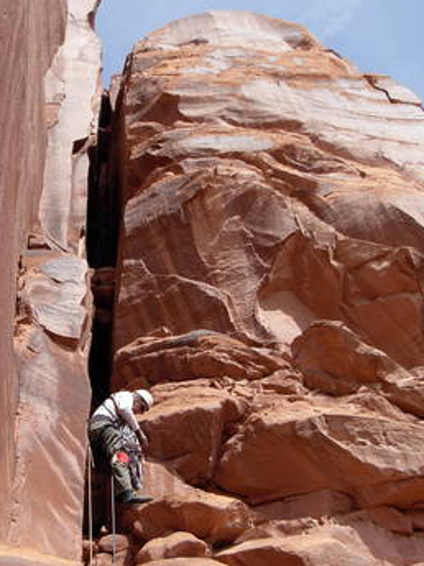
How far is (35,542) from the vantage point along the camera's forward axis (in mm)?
5842

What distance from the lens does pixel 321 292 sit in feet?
35.7

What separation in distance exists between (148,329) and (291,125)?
455cm

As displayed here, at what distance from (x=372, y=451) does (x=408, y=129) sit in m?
7.19

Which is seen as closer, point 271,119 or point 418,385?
point 418,385

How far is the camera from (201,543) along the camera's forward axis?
698 centimetres

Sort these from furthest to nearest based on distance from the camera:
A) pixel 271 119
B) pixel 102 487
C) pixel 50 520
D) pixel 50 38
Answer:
pixel 271 119, pixel 50 38, pixel 102 487, pixel 50 520

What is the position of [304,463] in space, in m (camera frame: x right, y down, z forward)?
(0.76, 1.47, 8.12)

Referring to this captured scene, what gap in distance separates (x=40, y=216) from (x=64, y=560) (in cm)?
601

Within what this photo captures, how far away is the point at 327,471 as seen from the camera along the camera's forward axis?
26.5 feet

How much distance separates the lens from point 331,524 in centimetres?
765

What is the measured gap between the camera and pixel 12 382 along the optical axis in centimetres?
653

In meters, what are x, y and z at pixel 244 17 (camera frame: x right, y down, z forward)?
(0.60, -4.98, 18.60)

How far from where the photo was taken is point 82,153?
13156mm

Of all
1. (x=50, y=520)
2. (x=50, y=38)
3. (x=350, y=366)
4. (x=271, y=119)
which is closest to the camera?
(x=50, y=520)

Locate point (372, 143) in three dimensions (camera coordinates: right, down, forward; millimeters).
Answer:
(2174, -1888, 13572)

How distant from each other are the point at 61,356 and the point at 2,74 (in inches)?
120

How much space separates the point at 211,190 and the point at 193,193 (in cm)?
22

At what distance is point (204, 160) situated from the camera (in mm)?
12527

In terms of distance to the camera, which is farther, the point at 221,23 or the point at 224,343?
the point at 221,23

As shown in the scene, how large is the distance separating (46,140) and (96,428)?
4846 mm

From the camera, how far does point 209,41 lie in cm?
1743

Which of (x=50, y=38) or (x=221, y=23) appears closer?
(x=50, y=38)
